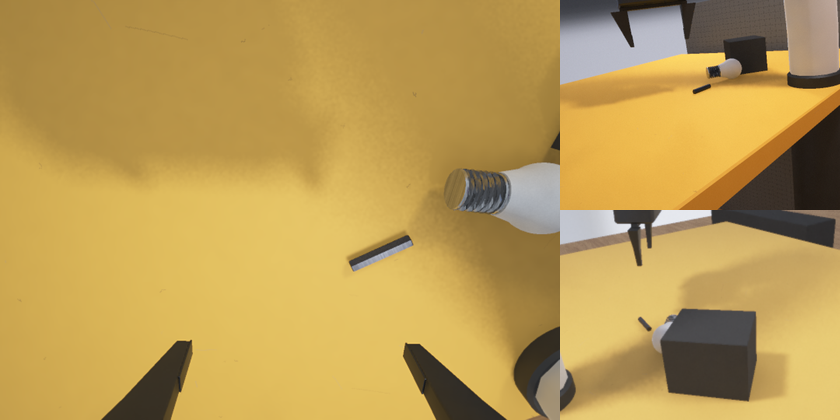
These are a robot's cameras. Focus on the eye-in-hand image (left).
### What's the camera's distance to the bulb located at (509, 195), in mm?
199 mm, roughly.

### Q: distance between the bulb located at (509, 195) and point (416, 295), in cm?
My estimate is 10.2 cm.

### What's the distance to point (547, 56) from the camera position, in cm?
It's 20.2 cm away.

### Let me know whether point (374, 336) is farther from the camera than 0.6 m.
no

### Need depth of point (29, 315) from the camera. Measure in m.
It's 0.269 m away.

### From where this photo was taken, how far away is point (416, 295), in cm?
The camera is 26.5 cm from point (416, 295).

